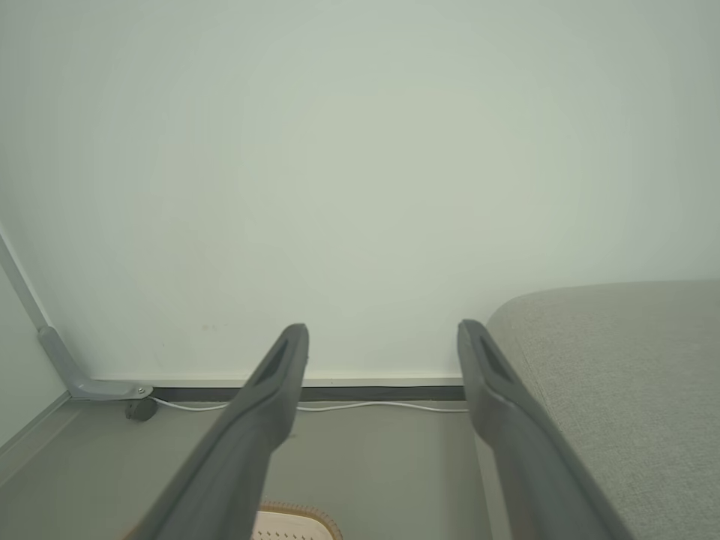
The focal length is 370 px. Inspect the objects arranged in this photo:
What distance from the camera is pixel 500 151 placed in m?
0.62

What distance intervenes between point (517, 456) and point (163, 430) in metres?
0.98

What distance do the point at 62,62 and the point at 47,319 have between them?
56.9 cm

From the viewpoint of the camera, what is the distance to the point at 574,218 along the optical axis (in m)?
0.64

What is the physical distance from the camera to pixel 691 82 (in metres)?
0.53

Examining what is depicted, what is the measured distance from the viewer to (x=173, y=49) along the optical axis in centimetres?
61.8

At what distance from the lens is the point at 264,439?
3.10 inches

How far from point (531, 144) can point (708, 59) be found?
264mm

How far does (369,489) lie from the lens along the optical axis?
64.7 centimetres

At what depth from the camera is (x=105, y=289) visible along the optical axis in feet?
2.74

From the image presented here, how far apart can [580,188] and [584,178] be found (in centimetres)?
1.8

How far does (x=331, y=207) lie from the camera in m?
0.69

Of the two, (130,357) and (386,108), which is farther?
(130,357)

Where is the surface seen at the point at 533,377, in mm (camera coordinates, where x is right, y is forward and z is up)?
(188, 385, -116)

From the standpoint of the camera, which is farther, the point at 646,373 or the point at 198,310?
the point at 198,310

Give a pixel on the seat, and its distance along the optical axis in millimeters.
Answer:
(686, 375), 311 millimeters

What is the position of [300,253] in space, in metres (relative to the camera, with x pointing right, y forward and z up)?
(-0.118, 0.741, 0.031)

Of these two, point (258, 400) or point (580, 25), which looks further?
point (580, 25)
